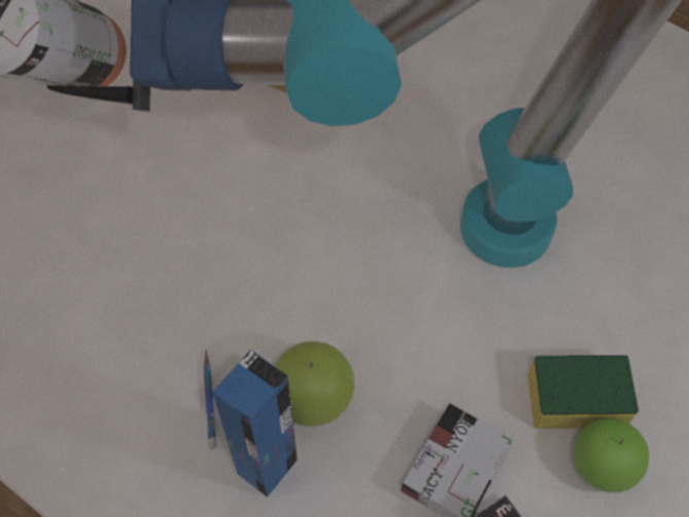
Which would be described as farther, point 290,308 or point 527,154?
point 290,308

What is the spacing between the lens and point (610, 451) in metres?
0.746

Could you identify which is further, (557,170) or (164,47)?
(557,170)

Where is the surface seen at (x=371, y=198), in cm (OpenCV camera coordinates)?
(3.0, -6.5, 95.5)

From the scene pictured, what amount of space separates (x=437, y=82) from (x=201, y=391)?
0.464 metres

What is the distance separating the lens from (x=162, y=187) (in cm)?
96.0

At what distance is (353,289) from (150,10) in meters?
0.388

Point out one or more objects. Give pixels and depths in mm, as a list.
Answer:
- pen (209,403): 822 mm
- box (456,465): 770 mm
- sponge (580,390): 795 mm
- jar (38,41): 581 mm

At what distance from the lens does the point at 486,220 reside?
899 millimetres

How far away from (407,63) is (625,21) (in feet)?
1.413

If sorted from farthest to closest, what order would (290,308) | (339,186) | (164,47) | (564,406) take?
(339,186) > (290,308) > (564,406) > (164,47)

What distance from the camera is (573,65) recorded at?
2.319 ft

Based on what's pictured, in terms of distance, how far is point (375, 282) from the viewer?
90.0 centimetres

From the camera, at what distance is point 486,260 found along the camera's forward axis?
0.905 meters

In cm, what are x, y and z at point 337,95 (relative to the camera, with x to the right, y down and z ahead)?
(-0.4, -10.5, 57.2)

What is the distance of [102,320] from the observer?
34.44 inches

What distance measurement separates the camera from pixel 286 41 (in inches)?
22.33

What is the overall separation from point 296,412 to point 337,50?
35.4 centimetres
